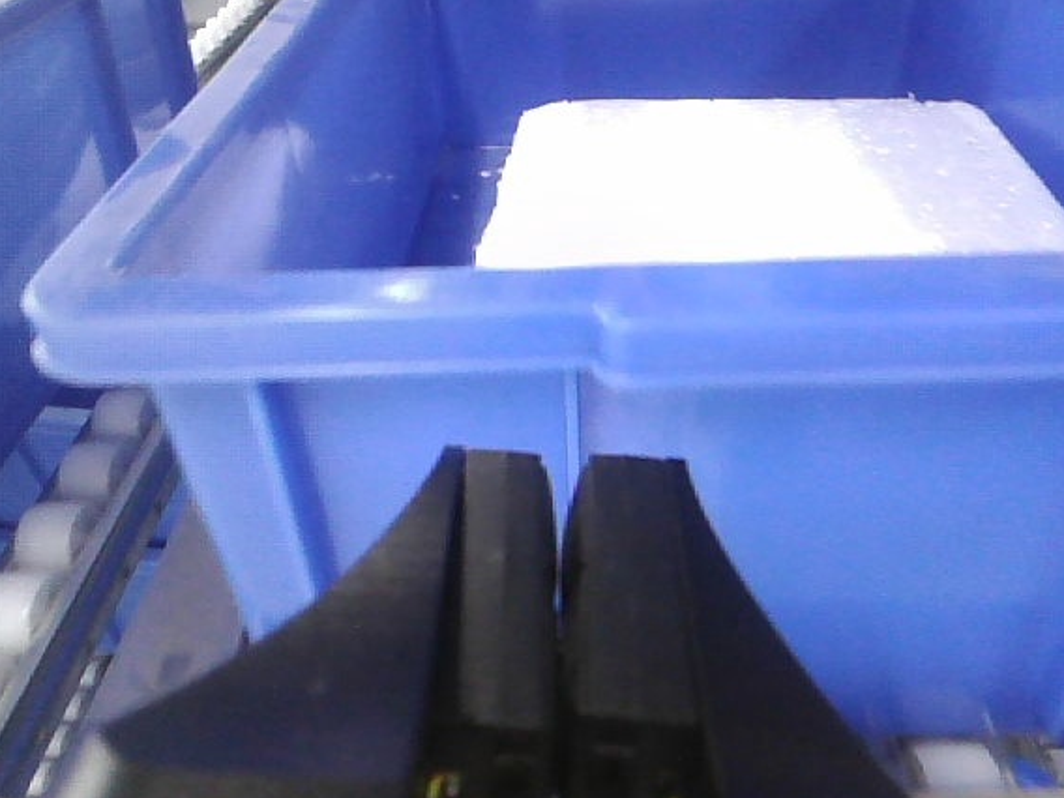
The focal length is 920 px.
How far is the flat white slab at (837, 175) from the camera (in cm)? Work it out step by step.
Real size ≈ 23.5 cm
Edge pixels: (496, 187), (1032, 169)
Apparent size = √((1032 - 496)² + (187 - 169)²) = 536 px
Distance from the camera = focal length × real size / apparent size = 920 × 23.5 / 536 = 40.3 cm
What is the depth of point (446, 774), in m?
0.072
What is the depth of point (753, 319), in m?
0.162
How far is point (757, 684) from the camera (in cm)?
7.6
